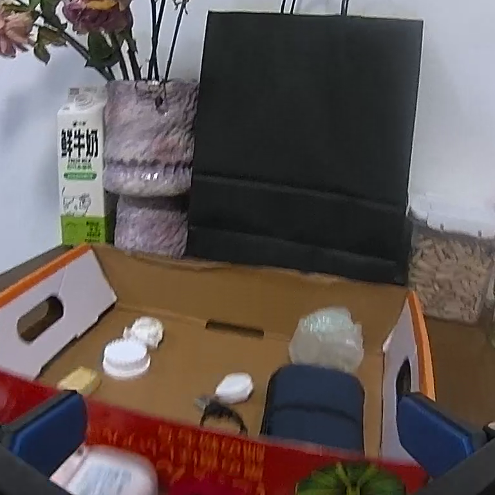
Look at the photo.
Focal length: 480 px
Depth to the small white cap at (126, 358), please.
0.392 metres.
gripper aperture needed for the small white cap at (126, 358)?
0.040 metres.
